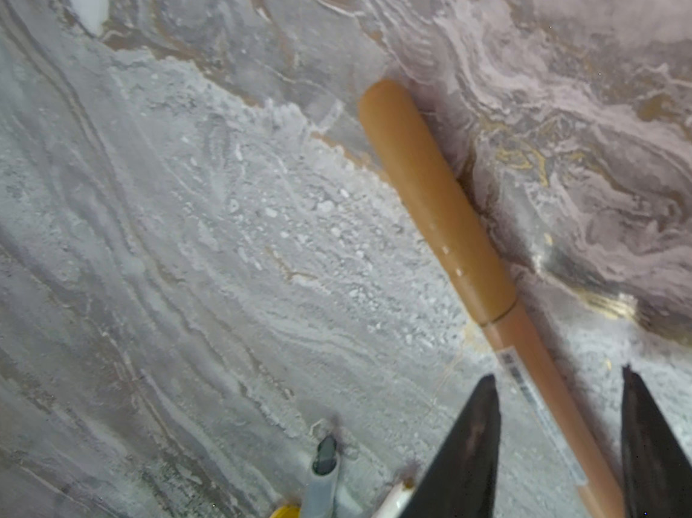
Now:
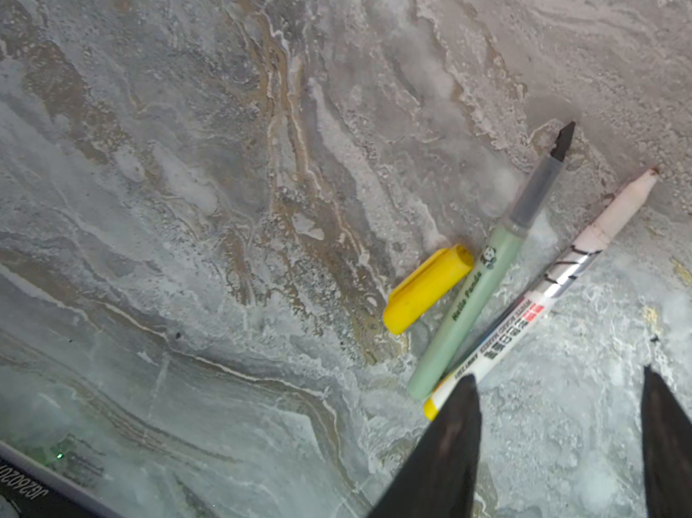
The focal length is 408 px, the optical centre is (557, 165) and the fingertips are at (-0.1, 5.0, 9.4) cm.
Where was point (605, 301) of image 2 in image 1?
out of view
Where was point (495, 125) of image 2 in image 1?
[281, 418]
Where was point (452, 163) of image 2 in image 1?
[263, 443]
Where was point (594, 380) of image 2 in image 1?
out of view
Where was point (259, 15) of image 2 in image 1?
[87, 320]
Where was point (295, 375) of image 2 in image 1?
out of view
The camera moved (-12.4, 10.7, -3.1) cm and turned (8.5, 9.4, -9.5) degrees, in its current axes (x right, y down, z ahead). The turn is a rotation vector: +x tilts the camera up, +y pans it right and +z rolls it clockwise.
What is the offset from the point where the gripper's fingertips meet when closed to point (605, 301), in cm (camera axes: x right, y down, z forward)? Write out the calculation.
Match in image 1: out of view, so can't triangulate
Depth ≈ 15.7 cm
Right of the camera ≈ 1.8 cm
Down from the camera ≈ 4.9 cm
Offset = (right, down, depth) - fingertips = (1.8, 4.9, 15.7) - (-0.1, 5.0, 9.4) = (1.9, -0.1, 6.3) cm
Would closing now pinch that exact spot? no
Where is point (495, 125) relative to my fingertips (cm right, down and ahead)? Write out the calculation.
Match in image 1: (281, 418)
Lens distortion: small
Without the rotation = (281, 418) rotated by (-8.5, -9.4, 9.5) degrees = (69, 491)
Parallax in x = 69 - 495 = -426 px
Pixels from centre = 69 - 557 = -488 px
Depth = (focal length * move right - pixels from centre * move ahead) / parallax = (408 * (-12.4) - (-488) * (-3.1)) / (-426) = (-5059.2 - 1512.8) / (-426) = -6572 / (-426) = 15.4 cm
Right of the camera = (x - centre x) * depth / focal length = (495 - 557) * 15.4 / 408 = -2.3 cm
Down from the camera = (y - centre y) * depth / focal length = (125 - 165) * 15.4 / 408 = -1.5 cm
Offset = (right, down, depth) - fingertips = (-2.3, -1.5, 15.4) - (-0.1, 5.0, 9.4) = (-2.2, -6.5, 6.0) cm
Would closing now pinch that exact spot? no
